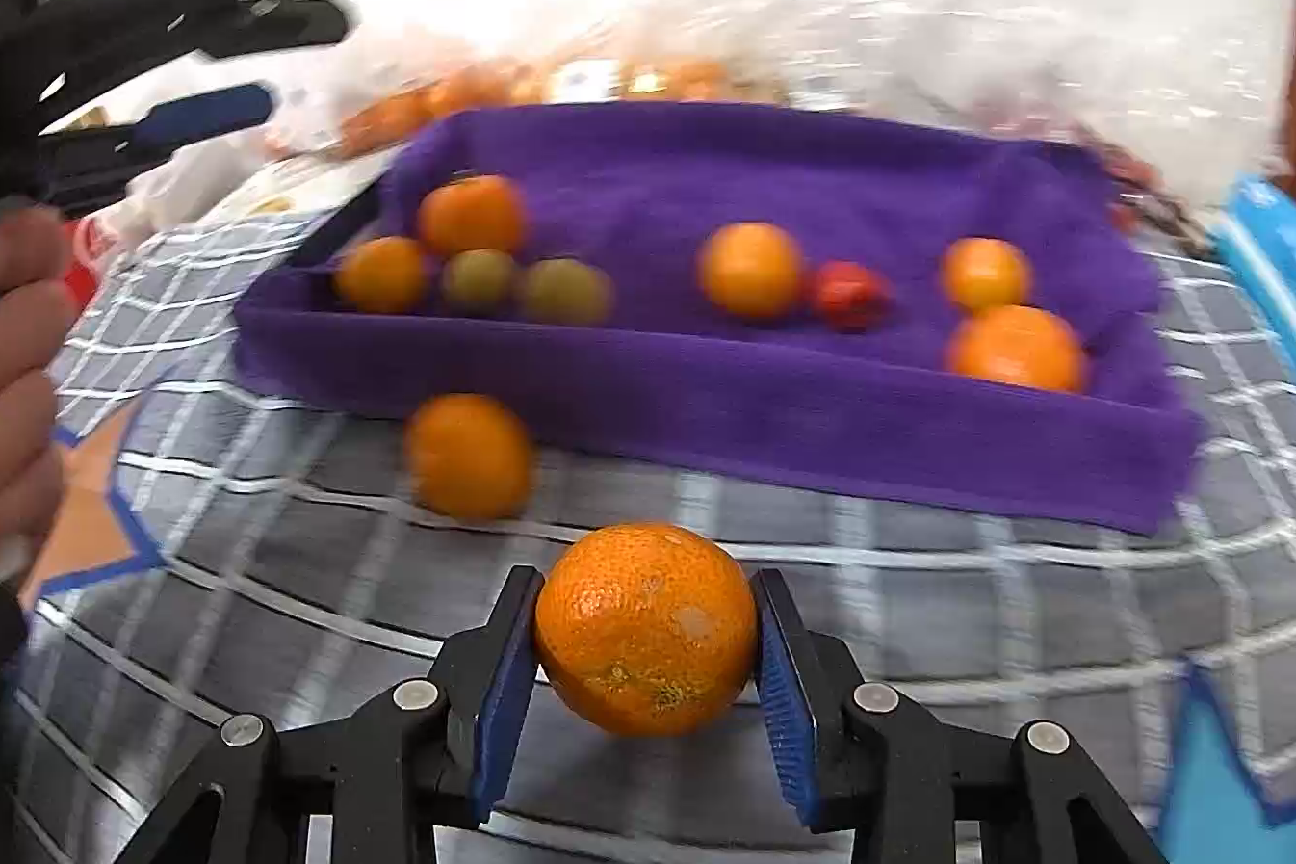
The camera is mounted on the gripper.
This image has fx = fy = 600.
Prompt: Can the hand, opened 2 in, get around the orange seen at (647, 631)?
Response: Yes.

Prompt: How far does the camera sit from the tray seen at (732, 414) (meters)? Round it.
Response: 0.15 m.

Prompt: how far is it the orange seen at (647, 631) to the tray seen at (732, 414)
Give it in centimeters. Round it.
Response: 7 cm.

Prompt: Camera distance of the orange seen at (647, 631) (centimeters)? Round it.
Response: 9 cm.

